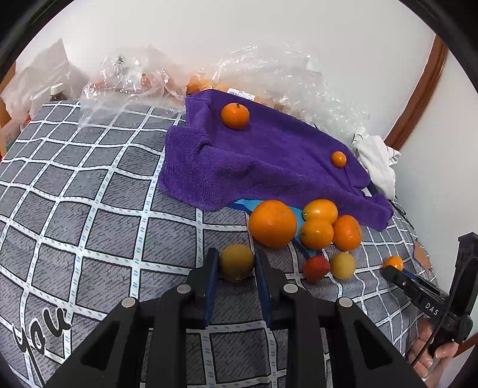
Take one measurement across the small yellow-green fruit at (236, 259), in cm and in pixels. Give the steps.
True size ≈ 2.5 cm
Edge pixels: (235, 243), (238, 281)
Apparent size = √((238 − 235)² + (281 − 243)²) = 38 px
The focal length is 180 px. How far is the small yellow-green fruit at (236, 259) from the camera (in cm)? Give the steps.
Distance from the camera = focal length × true size / apparent size = 180 × 2.5 / 38 = 11.8 cm
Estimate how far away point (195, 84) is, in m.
0.318
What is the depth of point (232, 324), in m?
0.098
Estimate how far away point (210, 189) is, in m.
0.143
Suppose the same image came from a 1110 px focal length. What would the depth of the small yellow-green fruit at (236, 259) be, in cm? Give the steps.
Distance from the camera = focal length × true size / apparent size = 1110 × 2.5 / 38 = 73.0 cm
